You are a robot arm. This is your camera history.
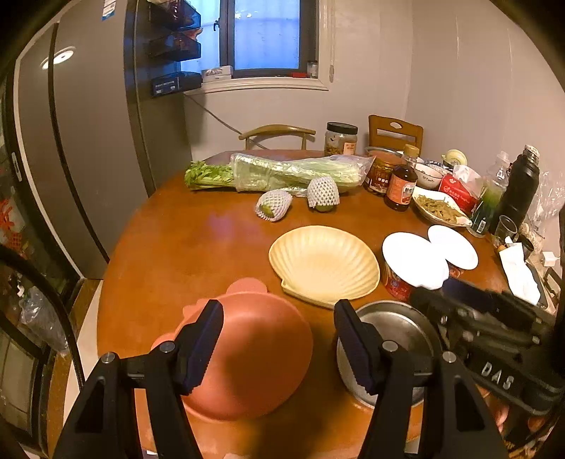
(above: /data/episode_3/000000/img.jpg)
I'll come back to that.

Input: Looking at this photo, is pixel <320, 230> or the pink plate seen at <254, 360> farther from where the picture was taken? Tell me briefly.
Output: pixel <320, 230>
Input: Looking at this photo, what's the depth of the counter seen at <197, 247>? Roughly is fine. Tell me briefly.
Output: Looks like 34 cm.
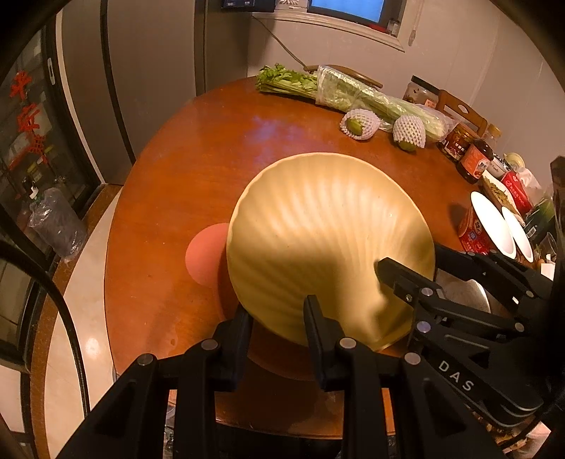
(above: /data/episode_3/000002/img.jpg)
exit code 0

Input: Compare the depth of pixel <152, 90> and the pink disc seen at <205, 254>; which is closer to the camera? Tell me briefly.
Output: The pink disc seen at <205, 254>, by the look of it.
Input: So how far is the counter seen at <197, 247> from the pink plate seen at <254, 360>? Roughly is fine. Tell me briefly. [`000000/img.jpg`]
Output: Just about 21 cm.
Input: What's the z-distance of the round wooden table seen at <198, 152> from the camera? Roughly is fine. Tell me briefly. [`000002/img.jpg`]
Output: Around 24 cm.
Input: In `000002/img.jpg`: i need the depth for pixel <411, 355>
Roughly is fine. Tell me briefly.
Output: About 6 cm from the camera.
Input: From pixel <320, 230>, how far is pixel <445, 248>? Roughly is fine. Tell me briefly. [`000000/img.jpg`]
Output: Somewhere around 24 cm.
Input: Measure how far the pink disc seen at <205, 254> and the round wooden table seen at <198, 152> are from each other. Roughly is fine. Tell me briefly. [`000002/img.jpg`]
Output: Straight line: 15 cm.
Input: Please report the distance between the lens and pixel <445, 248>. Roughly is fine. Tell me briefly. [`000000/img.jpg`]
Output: 31 cm from the camera.
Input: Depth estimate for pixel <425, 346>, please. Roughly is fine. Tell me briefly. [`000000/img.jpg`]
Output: About 21 cm.
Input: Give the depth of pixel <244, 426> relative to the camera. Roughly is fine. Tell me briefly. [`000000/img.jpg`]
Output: Close to 15 cm.
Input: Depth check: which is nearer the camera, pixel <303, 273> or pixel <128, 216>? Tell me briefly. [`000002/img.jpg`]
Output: I'd say pixel <303, 273>.
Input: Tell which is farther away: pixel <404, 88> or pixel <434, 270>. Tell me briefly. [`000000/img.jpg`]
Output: Pixel <404, 88>, it's more distant.
